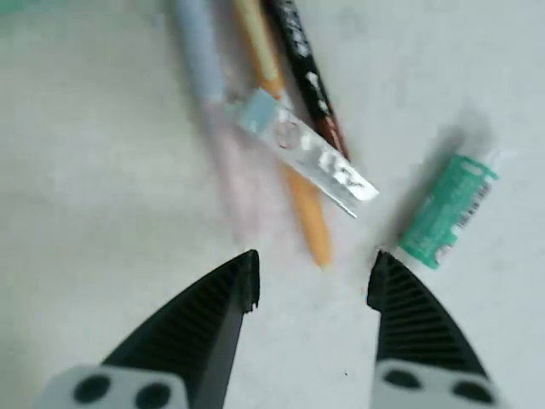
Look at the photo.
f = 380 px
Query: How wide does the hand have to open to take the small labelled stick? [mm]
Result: 16 mm
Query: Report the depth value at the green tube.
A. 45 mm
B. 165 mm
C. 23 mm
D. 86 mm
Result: B
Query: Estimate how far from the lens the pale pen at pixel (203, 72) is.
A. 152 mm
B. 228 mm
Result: A
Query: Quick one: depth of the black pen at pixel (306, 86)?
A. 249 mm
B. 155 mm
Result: B
